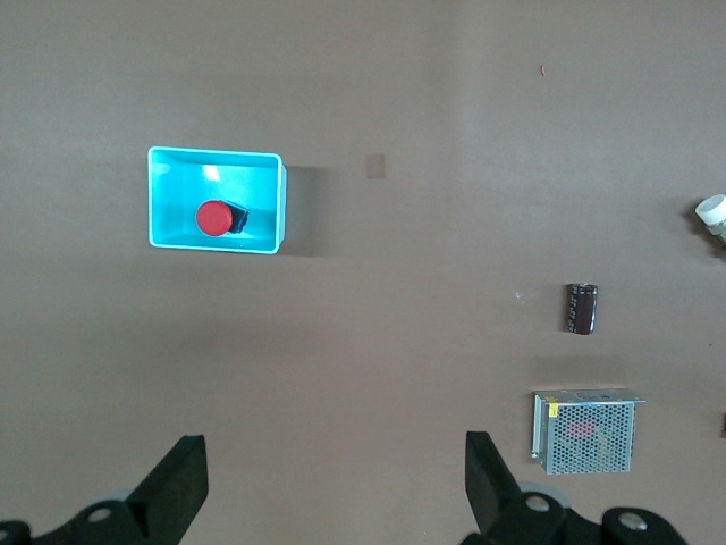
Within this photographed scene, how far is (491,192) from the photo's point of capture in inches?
21.56

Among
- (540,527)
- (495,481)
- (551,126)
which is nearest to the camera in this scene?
(540,527)

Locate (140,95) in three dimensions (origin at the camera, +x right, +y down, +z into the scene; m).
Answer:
(-0.275, -0.220, 0.529)

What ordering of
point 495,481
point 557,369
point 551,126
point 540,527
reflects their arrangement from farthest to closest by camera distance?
point 557,369 > point 551,126 > point 495,481 > point 540,527

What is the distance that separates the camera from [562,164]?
0.54 meters

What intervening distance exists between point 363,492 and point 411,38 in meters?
0.59

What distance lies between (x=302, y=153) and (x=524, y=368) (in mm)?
399

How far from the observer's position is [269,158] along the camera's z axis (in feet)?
1.58

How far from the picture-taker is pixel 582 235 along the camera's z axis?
55.6cm

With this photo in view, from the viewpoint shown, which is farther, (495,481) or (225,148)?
(225,148)

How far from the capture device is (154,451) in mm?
598

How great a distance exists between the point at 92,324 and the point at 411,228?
43.3cm

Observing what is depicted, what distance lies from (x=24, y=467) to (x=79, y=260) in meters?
0.30

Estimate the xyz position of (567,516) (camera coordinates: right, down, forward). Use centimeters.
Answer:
(4.7, 5.6, 10.2)

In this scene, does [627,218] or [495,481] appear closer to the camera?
[495,481]

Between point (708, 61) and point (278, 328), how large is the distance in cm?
61.9

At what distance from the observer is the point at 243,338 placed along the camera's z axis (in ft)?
1.88

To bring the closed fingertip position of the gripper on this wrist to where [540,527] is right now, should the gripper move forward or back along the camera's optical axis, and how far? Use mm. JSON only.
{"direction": "back", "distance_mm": 68}

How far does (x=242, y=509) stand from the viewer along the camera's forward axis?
611mm

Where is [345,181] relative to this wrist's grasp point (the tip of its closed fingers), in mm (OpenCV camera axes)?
(-16, -182, 381)

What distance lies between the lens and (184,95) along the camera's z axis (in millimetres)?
530

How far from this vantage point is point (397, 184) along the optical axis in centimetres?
54.6

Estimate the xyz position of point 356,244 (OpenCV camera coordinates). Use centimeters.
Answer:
(-1.2, -4.1, 55.7)

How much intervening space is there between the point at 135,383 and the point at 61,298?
14.5 cm

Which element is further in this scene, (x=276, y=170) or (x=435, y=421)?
(x=435, y=421)

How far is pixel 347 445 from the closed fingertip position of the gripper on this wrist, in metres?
0.46

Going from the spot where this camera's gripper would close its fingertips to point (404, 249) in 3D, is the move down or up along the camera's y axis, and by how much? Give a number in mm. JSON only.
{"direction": "up", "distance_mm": 98}
